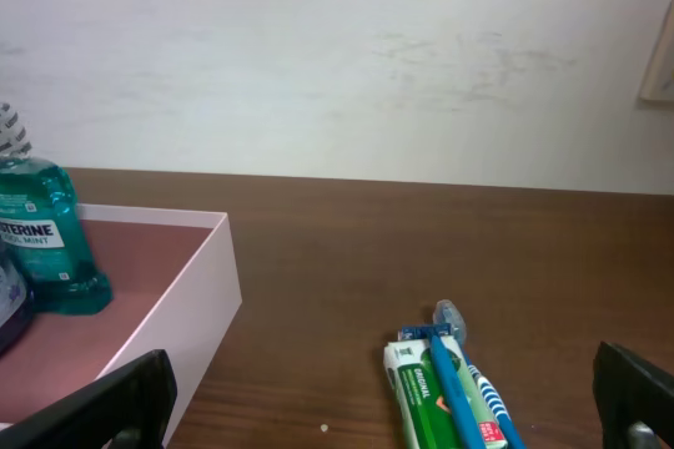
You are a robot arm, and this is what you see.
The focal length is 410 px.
Prompt: Suppose someone nudged the teal mouthwash bottle at (20, 181) farther from the gripper. In the camera's view, would it shift left or right?
Response: left

Prompt: If each half of the frame held a separate inventory, which half's inventory, right or left, would contain the teal mouthwash bottle at (20, 181)?
Response: left

